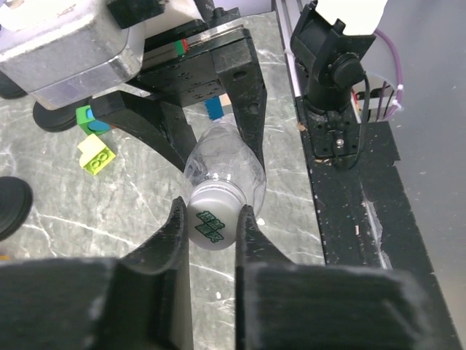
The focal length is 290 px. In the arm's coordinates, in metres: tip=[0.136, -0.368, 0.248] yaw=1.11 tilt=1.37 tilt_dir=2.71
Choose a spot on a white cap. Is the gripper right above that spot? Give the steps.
White cap: at (215, 204)
Spot straight below the gripper: (220, 210)
Offset right in the picture ≈ 0.000 m
Offset up in the picture ≈ -0.001 m
Picture right, in the arm's axes = (cos(yaw), sin(yaw)) = (cos(1.11), sin(1.11)) = (0.445, 0.896)
Picture up, in the arm's axes = (-sin(yaw), cos(yaw)) = (-0.896, 0.445)
Move = offset right · picture right + offset up · picture up = 0.000 · (0.445, 0.896) + (-0.001) · (-0.896, 0.445) = (0.001, 0.000) m
New position = tip + move = (0.136, -0.368) + (0.001, 0.000) = (0.137, -0.368) m
Length of the move = √(0.001² + 0.000²) = 0.001 m
Lined up (within 0.02 m)? 0.001 < 0.02, so yes
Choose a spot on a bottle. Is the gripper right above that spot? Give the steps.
Bottle: at (223, 171)
Spot straight below the gripper: (220, 210)
Offset right in the picture ≈ 0.001 m
Offset up in the picture ≈ 0.026 m
Picture right, in the arm's axes = (cos(yaw), sin(yaw)) = (cos(1.11), sin(1.11)) = (0.445, 0.896)
Picture up, in the arm's axes = (-sin(yaw), cos(yaw)) = (-0.896, 0.445)
Move = offset right · picture right + offset up · picture up = 0.001 · (0.445, 0.896) + 0.026 · (-0.896, 0.445) = (-0.023, 0.012) m
New position = tip + move = (0.136, -0.368) + (-0.023, 0.012) = (0.113, -0.356) m
Length of the move = √((-0.023)² + 0.012²) = 0.026 m
Lined up (within 0.02 m)? 0.026 ≥ 0.02, so no
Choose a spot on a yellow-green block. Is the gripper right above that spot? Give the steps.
Yellow-green block: at (97, 154)
Spot straight below the gripper: (220, 210)
Offset right in the picture ≈ -0.239 m
Offset up in the picture ≈ 0.178 m
Picture right, in the arm's axes = (cos(yaw), sin(yaw)) = (cos(1.11), sin(1.11)) = (0.445, 0.896)
Picture up, in the arm's axes = (-sin(yaw), cos(yaw)) = (-0.896, 0.445)
Move = offset right · picture right + offset up · picture up = -0.239 · (0.445, 0.896) + 0.178 · (-0.896, 0.445) = (-0.266, -0.135) m
New position = tip + move = (0.136, -0.368) + (-0.266, -0.135) = (-0.130, -0.503) m
Length of the move = √((-0.266)² + (-0.135)²) = 0.298 m
Lined up (within 0.02 m)? 0.298 ≥ 0.02, so no
